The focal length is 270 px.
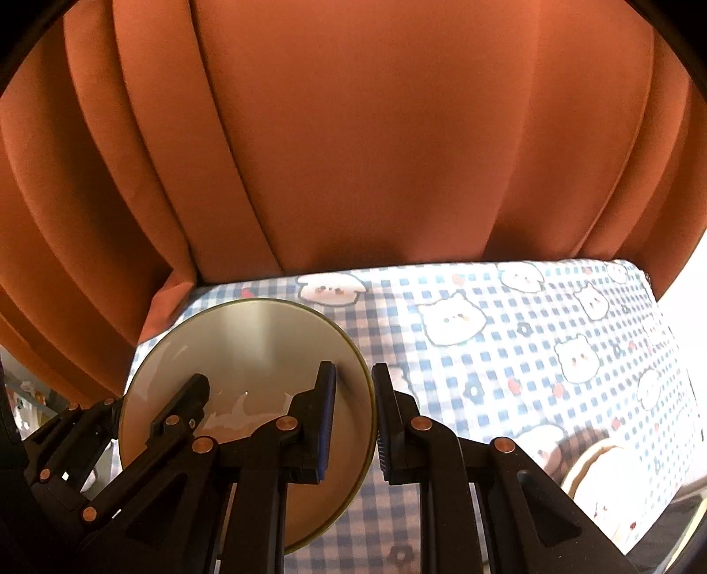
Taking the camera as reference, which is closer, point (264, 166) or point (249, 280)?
point (264, 166)

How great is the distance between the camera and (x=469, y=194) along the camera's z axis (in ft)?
1.072

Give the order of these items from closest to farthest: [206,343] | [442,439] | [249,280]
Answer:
1. [442,439]
2. [206,343]
3. [249,280]

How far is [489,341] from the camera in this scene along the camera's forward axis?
0.337m

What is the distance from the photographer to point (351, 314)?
0.375 metres

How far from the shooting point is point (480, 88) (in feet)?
0.669

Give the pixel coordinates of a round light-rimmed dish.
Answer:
(592, 468)

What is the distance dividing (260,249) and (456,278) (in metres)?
0.303

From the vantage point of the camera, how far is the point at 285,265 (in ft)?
1.329

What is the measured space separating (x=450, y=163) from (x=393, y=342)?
241mm

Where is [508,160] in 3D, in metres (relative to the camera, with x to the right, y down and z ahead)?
(0.209, -0.189, 0.280)

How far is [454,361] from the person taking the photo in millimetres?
321

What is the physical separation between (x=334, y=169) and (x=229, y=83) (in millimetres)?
158

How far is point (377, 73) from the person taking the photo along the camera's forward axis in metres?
0.198

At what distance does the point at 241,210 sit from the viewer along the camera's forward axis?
0.300 m

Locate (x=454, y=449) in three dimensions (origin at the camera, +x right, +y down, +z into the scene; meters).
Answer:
(0.028, 0.040, 0.063)

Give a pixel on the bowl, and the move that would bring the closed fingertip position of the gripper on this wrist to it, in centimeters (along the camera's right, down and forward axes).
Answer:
(248, 345), offset (-5.4, -1.5, 0.3)

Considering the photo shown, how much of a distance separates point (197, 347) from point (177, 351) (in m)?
0.011

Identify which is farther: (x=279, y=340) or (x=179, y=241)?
(x=179, y=241)
